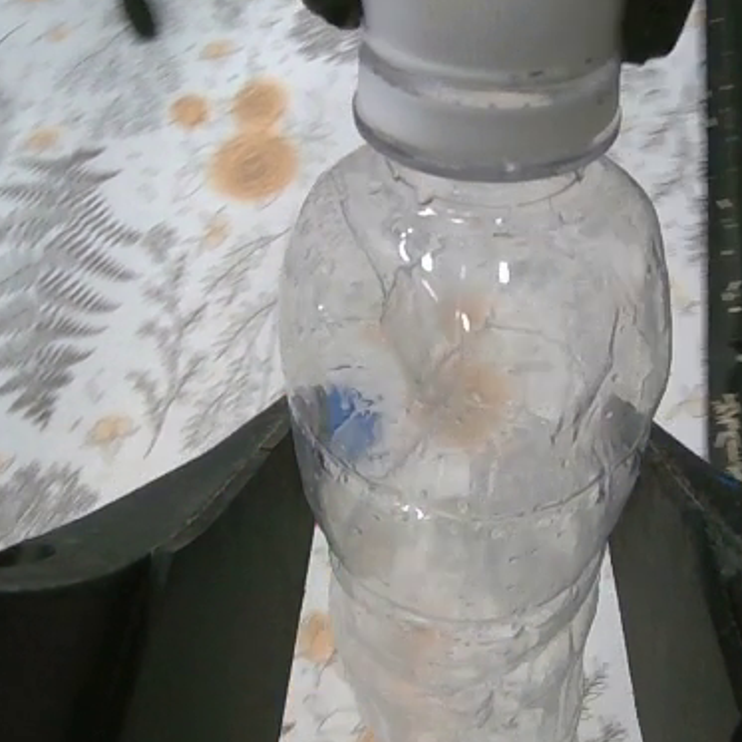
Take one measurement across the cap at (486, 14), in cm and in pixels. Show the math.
Actual size ≈ 2.7 cm
Edges: (363, 6), (619, 23)
Size in the image = sqrt((619 - 363)^2 + (23 - 6)^2) = 257 px
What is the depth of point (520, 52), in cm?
7.8
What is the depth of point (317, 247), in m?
0.10
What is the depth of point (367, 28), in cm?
8.3
